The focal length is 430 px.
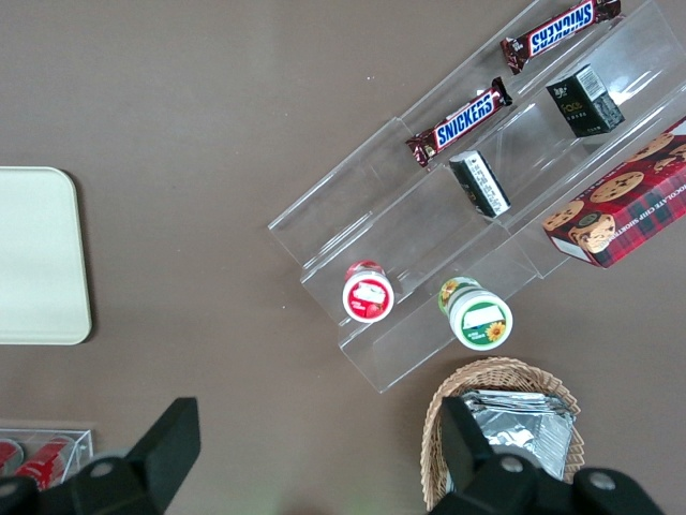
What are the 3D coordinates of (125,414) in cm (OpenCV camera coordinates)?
(-33.5, 24.0, 64.1)

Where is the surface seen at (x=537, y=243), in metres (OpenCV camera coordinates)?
(0.214, -0.013, 0.487)

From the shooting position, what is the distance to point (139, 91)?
54.9 centimetres

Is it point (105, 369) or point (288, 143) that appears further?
point (105, 369)

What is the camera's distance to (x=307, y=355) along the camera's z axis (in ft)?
2.04

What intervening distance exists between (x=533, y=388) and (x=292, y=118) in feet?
1.63

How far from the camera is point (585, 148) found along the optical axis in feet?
1.73

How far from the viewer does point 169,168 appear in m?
0.57

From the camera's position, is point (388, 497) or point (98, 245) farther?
point (388, 497)

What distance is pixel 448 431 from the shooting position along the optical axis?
0.13 meters

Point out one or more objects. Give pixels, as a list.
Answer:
- cream rectangular tray (38,259)

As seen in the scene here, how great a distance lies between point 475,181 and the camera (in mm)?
434

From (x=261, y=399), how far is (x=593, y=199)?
507 millimetres

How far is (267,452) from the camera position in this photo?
65.2cm

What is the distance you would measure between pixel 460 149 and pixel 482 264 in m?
0.15

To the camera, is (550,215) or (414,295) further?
(414,295)

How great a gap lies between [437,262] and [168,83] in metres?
0.42

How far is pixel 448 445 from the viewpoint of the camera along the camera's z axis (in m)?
0.14
